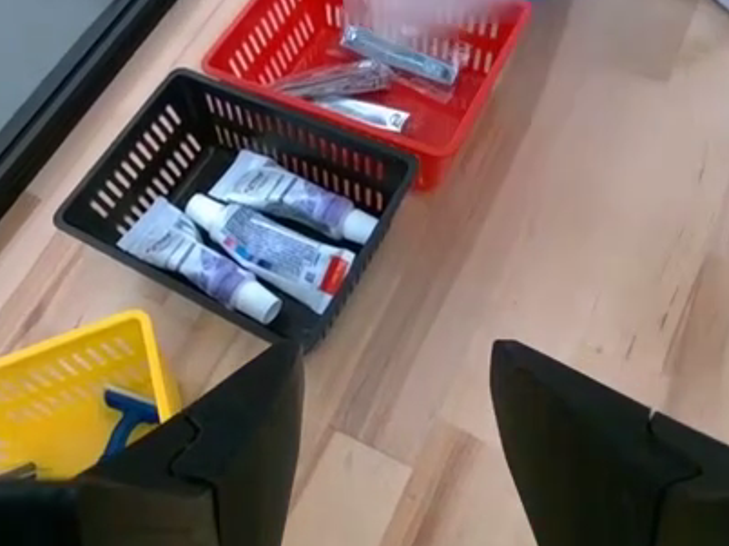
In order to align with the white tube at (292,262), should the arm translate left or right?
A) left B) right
A) left
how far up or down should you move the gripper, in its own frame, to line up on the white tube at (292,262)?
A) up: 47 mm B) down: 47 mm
B) down: 47 mm
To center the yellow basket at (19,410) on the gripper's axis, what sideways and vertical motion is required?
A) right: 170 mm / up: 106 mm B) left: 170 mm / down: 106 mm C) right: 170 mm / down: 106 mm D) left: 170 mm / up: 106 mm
B) left: 170 mm / down: 106 mm
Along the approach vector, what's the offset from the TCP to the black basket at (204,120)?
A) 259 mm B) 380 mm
A) 259 mm
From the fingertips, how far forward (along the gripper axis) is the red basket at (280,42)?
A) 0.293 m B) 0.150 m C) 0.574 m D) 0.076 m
A) 0.293 m
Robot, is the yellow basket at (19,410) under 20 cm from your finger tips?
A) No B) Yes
A) No
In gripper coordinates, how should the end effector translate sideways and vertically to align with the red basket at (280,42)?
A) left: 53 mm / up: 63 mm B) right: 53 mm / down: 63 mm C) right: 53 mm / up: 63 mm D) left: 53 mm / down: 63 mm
A) left: 53 mm / up: 63 mm
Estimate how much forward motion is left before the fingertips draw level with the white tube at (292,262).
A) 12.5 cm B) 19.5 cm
B) 19.5 cm
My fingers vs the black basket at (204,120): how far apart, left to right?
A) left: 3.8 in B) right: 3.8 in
A) left: 3.8 in
